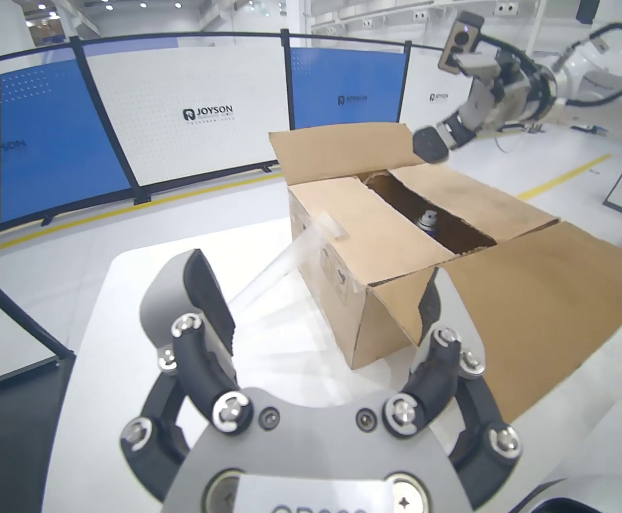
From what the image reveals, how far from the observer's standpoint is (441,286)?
0.354 ft

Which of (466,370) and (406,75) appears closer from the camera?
(466,370)

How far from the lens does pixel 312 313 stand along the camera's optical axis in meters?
0.381

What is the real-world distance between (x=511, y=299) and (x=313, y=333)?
248mm

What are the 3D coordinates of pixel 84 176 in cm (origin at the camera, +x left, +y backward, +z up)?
(185.7, -174.7, 65.1)

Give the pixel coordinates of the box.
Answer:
(388, 244)

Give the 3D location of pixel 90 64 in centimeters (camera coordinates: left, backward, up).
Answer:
(155.1, -142.5, 132.8)

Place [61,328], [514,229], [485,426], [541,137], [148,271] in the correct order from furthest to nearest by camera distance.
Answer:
[541,137] > [61,328] > [148,271] > [514,229] > [485,426]

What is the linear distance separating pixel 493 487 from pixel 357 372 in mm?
276

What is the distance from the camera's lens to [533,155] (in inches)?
106.52

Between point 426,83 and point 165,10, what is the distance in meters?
3.089

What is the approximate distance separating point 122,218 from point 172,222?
48.3 cm

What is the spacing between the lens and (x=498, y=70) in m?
0.221

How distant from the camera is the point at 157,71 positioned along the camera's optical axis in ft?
5.290

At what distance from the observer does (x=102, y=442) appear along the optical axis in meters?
0.244

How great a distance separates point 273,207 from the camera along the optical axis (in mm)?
1900

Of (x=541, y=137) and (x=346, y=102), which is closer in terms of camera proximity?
(x=346, y=102)

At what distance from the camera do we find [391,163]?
1.383ft
